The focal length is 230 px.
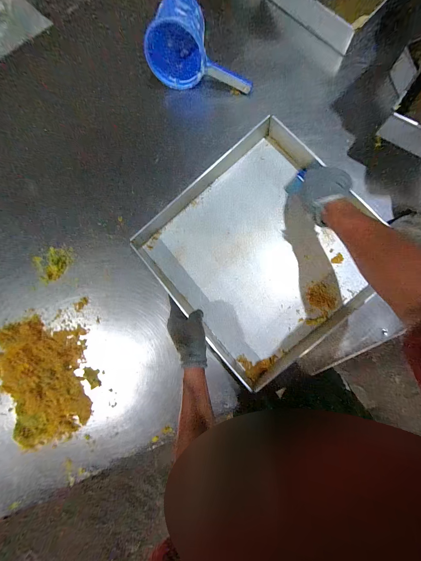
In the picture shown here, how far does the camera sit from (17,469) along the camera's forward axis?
68.6 cm

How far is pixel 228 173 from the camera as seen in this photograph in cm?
60.7

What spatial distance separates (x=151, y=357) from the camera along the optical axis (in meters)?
0.605

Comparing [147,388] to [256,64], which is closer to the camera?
[147,388]

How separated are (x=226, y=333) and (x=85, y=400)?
428 millimetres

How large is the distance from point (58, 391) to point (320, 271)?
0.750 metres

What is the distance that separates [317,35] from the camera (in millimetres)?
620

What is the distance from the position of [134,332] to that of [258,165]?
0.554 meters

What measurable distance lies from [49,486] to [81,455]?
0.172m

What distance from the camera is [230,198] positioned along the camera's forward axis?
1.965 ft

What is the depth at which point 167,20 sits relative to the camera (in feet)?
1.677

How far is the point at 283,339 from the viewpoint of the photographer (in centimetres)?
55.0

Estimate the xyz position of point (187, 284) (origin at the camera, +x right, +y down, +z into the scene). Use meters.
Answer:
(-0.061, 0.009, 0.590)

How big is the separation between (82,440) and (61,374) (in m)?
0.187

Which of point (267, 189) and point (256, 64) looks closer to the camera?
point (267, 189)

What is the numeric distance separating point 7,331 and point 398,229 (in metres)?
1.076

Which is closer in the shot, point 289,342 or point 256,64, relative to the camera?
point 289,342

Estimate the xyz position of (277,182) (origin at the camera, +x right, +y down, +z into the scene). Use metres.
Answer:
(0.172, -0.250, 0.584)

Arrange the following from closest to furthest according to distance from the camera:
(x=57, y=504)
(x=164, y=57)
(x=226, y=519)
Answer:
(x=226, y=519) → (x=164, y=57) → (x=57, y=504)

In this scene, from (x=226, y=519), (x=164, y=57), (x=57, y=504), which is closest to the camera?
(x=226, y=519)

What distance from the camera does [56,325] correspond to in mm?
643

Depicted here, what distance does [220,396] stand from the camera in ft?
1.866

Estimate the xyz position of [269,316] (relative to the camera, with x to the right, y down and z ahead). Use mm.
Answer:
(145, 89, 562)
